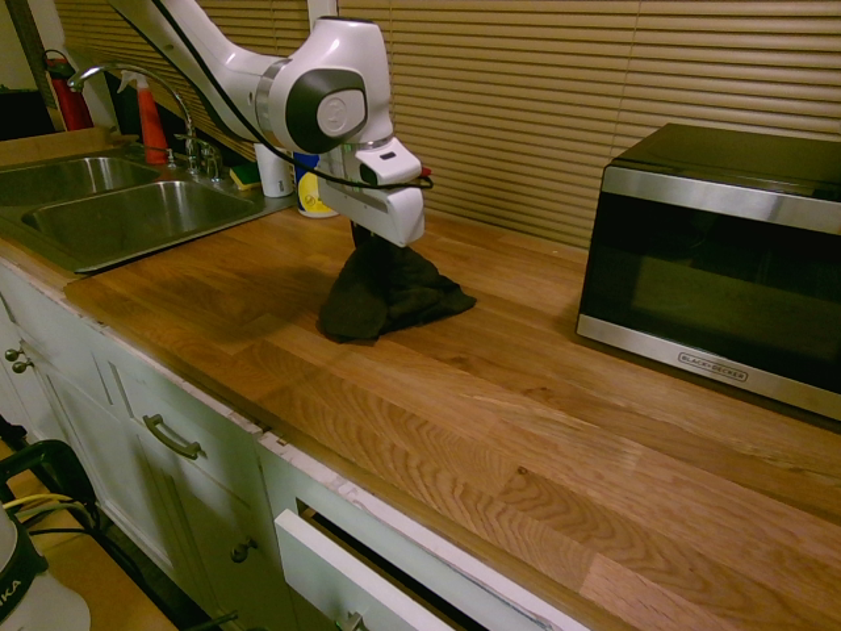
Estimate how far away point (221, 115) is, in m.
0.578
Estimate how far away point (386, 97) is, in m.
0.613
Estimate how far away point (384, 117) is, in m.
0.623
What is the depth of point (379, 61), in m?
0.583
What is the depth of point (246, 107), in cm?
54.7
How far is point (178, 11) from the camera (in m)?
0.495
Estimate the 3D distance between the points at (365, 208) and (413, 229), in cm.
7.9
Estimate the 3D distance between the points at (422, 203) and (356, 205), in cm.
10.3
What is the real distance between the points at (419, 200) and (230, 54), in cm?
26.1
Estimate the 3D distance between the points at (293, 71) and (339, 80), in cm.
4.6
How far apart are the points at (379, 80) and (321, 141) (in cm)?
11.2
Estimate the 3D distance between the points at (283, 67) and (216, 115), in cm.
11.3
